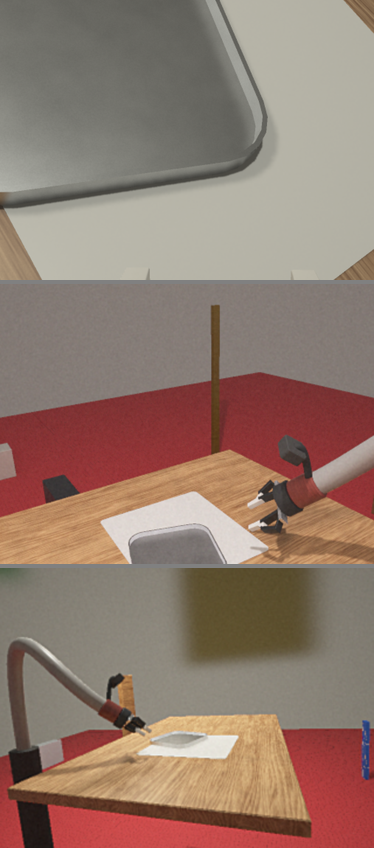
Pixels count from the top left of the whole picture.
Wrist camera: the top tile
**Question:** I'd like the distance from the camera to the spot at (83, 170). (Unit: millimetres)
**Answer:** 242 millimetres.

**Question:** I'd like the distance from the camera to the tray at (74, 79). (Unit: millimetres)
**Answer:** 269 millimetres.

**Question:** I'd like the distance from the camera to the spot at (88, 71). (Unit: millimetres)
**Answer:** 275 millimetres.

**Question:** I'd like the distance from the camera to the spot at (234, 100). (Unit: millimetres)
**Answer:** 293 millimetres.

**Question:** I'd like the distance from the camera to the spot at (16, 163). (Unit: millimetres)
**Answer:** 235 millimetres.

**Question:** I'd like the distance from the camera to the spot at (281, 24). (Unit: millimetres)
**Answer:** 346 millimetres.

